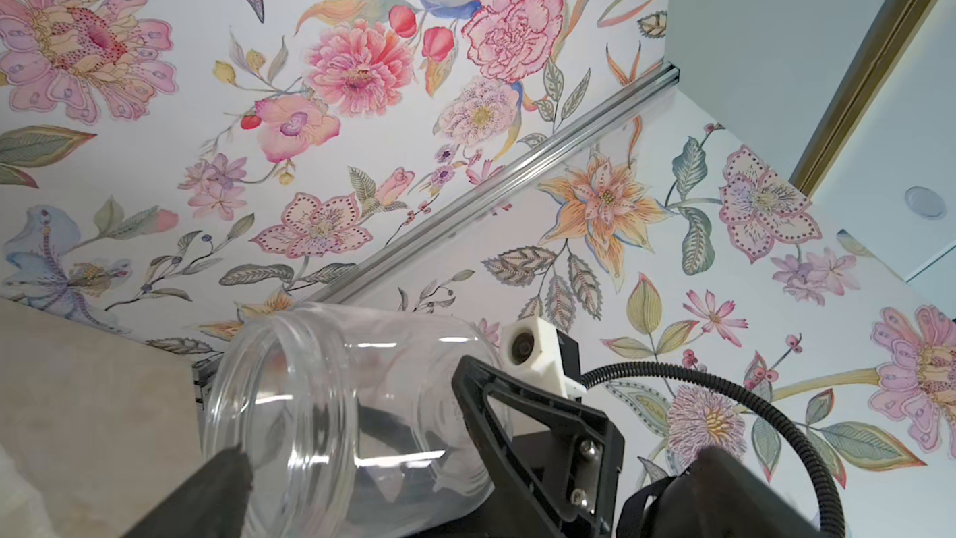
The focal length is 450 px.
From the fingertips, how far forward (along the gripper axis) is the empty-looking jar (m)?
0.043 m
Which way must you shift to be aligned with the empty-looking jar: left or right?
Left
